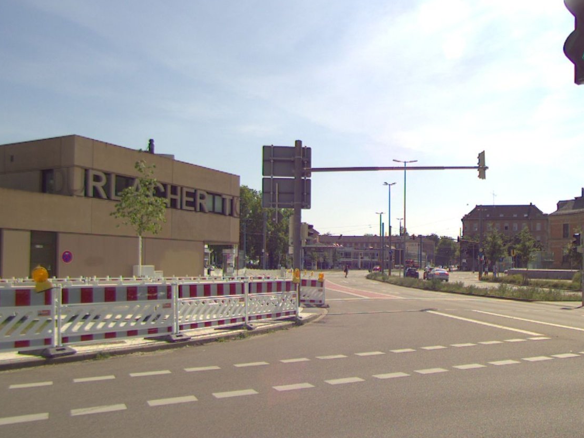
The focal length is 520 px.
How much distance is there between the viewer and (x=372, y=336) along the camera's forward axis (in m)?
10.4

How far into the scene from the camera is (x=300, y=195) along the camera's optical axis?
20757 mm

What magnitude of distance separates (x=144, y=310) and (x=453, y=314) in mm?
8940

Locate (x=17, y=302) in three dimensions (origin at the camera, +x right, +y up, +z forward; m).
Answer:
(-4.17, -1.25, 8.55)

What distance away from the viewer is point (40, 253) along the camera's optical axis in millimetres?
26130

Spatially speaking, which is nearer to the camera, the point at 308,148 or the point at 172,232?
the point at 308,148

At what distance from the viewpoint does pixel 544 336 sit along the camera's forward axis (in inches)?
388

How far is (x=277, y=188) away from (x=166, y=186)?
13704mm

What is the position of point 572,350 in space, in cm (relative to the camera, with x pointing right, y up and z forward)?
(489, -219, 841)

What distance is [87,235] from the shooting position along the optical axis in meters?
27.9

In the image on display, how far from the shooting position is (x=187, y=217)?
111ft

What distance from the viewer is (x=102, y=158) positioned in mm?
28799

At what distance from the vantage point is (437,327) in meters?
11.6

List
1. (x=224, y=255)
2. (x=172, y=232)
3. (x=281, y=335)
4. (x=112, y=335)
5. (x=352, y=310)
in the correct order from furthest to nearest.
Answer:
(x=224, y=255)
(x=172, y=232)
(x=352, y=310)
(x=281, y=335)
(x=112, y=335)

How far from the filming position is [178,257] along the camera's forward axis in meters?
33.1

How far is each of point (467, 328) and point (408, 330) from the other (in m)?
1.40

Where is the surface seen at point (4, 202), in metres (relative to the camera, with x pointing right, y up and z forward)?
(-12.33, 0.64, 24.56)

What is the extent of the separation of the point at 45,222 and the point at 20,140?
5896mm

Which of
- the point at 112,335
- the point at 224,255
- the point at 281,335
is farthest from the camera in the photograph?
the point at 224,255

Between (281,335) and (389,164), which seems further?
(389,164)

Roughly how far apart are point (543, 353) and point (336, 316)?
753cm

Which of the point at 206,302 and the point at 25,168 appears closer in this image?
the point at 206,302

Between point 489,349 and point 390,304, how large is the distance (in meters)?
9.95
